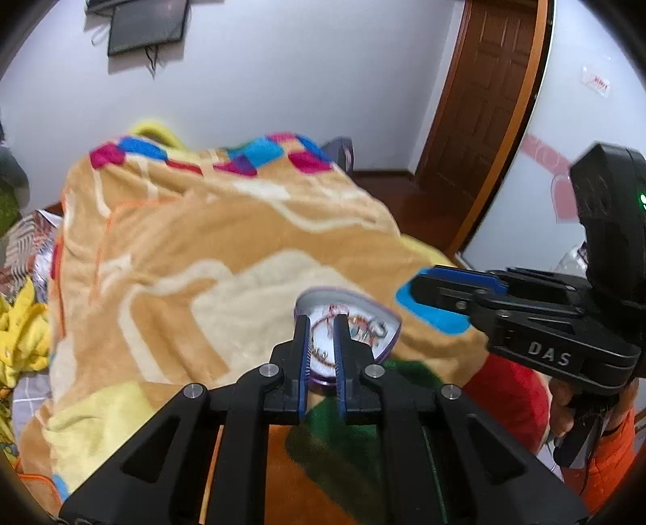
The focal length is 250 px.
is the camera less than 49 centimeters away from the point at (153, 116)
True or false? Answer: False
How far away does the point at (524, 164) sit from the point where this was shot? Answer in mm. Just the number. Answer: 777
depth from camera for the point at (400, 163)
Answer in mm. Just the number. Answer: 2067
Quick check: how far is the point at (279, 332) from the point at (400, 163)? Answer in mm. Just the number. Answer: 2196
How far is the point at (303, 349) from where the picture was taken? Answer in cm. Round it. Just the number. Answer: 9
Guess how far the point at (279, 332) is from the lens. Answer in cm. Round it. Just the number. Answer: 23
